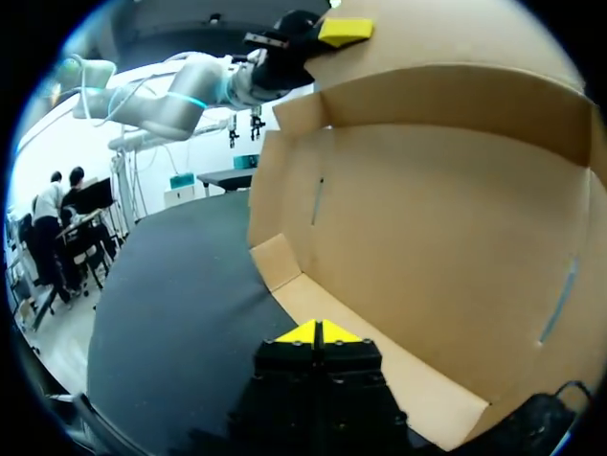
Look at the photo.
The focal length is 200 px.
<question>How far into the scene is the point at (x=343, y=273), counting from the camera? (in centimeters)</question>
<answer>15.4cm</answer>
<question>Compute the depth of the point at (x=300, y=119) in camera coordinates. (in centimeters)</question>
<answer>16.1cm</answer>
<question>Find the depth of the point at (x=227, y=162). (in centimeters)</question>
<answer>266.3cm</answer>
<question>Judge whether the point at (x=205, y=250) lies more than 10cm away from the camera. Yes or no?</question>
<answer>yes</answer>
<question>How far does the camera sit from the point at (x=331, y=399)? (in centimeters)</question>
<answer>4.6cm</answer>
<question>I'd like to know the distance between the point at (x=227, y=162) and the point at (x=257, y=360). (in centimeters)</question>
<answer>299.3cm</answer>
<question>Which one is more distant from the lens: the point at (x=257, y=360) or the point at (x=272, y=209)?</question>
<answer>the point at (x=272, y=209)</answer>
